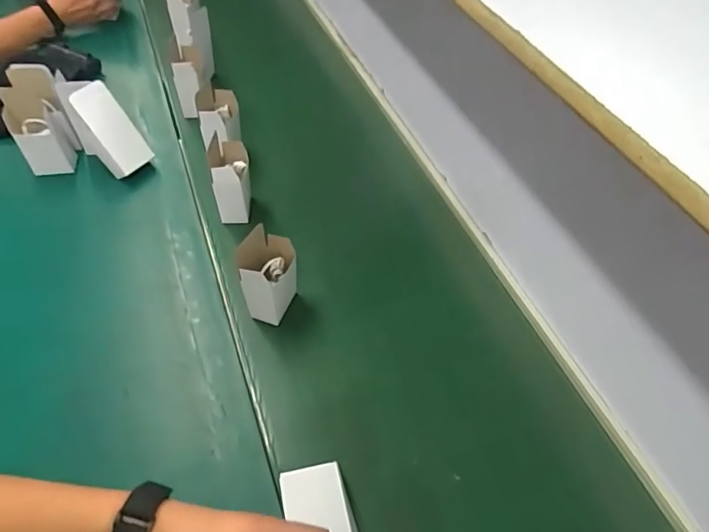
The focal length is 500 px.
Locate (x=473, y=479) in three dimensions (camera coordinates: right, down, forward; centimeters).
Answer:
(13.4, 24.1, 56.3)

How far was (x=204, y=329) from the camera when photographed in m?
0.69

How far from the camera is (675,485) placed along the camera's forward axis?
22.43 inches

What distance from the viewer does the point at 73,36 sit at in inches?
45.34

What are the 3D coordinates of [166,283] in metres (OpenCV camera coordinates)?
(-0.282, 0.027, 0.748)

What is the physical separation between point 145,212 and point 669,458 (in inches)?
32.90

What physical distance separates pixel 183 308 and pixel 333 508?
353 mm

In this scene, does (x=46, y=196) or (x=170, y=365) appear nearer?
(x=170, y=365)

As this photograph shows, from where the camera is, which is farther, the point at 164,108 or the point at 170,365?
the point at 164,108

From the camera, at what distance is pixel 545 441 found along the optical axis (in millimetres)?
560

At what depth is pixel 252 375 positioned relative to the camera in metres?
0.66

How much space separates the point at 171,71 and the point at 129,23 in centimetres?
37.7

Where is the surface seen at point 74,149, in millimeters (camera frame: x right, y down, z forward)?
(-499, -208, 890)

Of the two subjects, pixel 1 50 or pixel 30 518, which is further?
pixel 1 50

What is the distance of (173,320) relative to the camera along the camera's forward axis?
704 mm

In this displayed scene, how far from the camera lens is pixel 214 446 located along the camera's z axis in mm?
590

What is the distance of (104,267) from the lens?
2.836 ft

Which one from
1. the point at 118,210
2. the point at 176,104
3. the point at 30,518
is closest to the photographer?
the point at 30,518

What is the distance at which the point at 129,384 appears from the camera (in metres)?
0.68

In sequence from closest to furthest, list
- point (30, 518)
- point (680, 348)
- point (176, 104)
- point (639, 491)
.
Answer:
point (30, 518)
point (639, 491)
point (680, 348)
point (176, 104)

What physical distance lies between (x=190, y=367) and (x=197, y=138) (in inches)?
20.49

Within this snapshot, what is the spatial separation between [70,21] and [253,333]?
94.6 centimetres
